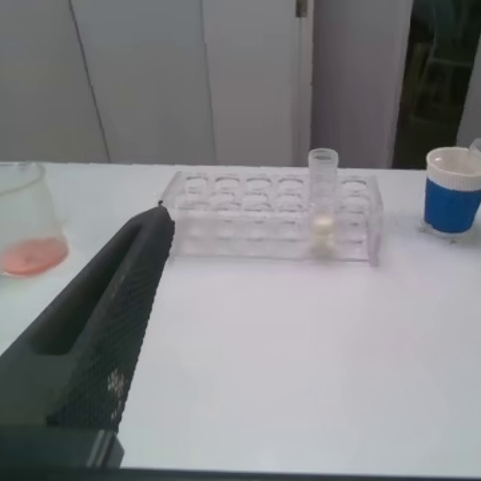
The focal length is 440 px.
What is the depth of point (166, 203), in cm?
45.2
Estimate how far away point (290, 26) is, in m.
1.030
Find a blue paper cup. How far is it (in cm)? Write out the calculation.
Pixel: (461, 167)
Opposite edges: (458, 233), (462, 149)
Apparent size = sqrt((462 - 458)**2 + (233 - 149)**2) = 84 px
Actual size ~ 10.2 cm
Distance from the camera = focal length * actual size / apparent size = 440 * 10.2 / 84 = 53.4 cm
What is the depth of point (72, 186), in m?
0.629
